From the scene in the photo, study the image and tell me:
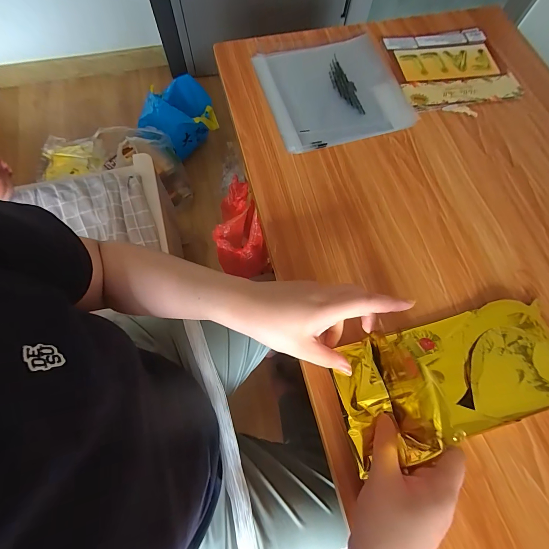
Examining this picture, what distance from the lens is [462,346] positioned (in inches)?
13.10

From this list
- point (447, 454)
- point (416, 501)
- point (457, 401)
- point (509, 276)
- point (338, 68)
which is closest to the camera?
point (416, 501)

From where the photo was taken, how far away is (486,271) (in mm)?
366

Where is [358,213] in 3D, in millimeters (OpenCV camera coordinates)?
(113, -82, 391)

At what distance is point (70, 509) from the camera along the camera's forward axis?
0.182 m

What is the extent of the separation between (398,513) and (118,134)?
4.266 ft

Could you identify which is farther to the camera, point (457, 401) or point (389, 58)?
point (389, 58)

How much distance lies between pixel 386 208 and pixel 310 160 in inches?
4.98

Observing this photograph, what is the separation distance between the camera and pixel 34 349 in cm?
20.6

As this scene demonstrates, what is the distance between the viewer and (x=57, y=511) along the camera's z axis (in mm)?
175

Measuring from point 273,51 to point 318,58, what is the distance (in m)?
0.080

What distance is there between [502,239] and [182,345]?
1.636 ft

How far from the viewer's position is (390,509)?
227mm

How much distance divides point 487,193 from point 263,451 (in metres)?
0.558

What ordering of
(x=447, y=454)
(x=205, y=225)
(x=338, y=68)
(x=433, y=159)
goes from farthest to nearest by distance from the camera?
(x=205, y=225), (x=338, y=68), (x=433, y=159), (x=447, y=454)

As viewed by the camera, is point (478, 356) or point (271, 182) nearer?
point (478, 356)

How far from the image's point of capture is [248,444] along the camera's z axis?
0.546 meters

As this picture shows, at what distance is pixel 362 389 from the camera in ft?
0.988

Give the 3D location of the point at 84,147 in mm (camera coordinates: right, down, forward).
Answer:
(-839, -561, 1286)

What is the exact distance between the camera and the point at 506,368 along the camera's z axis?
12.83 inches

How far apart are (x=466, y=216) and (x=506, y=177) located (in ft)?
0.321

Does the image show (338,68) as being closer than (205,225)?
Yes

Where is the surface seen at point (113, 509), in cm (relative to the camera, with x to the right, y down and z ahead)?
(-11.3, 16.5, 20.5)
